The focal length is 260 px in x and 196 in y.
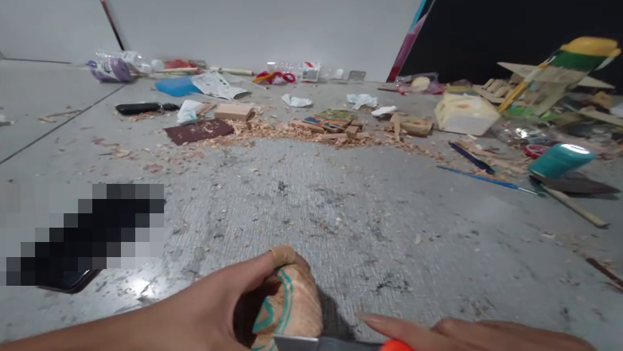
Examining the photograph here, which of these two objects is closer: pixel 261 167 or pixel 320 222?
pixel 320 222

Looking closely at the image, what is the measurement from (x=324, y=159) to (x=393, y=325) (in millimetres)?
362

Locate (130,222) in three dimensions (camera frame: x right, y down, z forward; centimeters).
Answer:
(-21.7, 7.3, 28.1)

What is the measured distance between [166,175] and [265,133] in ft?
0.741

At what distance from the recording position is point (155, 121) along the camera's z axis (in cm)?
52.3

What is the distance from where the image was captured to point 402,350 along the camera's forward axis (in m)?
0.126

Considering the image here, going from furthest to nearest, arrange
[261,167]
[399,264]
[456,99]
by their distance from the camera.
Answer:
1. [456,99]
2. [261,167]
3. [399,264]

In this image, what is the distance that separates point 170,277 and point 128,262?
0.168 feet

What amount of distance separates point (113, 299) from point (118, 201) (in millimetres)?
168

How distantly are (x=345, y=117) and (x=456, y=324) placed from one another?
0.553 meters

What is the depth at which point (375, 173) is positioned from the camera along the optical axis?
447 mm

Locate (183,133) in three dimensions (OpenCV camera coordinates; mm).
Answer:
(-241, -105, 485)

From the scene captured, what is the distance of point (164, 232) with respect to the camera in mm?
276

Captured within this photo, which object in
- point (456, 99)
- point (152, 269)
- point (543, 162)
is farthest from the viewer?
point (456, 99)

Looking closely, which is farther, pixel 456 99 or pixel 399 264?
pixel 456 99

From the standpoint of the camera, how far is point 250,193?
35.6 cm

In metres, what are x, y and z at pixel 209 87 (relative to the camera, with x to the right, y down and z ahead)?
(-0.267, -0.297, 0.699)

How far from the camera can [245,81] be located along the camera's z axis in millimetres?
810

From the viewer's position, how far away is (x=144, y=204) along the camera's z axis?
1.019ft

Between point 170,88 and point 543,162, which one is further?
point 170,88

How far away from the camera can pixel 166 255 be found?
0.813ft

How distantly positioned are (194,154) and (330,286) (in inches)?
13.82

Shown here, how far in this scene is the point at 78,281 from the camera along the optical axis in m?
0.207
